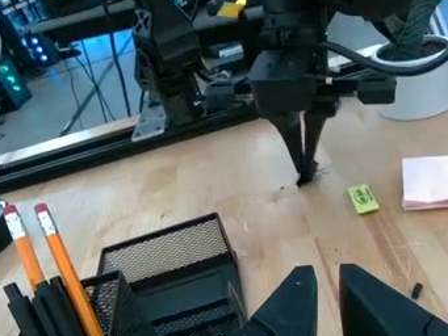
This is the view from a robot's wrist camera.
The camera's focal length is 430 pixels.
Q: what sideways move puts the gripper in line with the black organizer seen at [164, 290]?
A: Around 11cm to the left.
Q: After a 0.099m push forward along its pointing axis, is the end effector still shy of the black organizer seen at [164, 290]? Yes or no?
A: yes
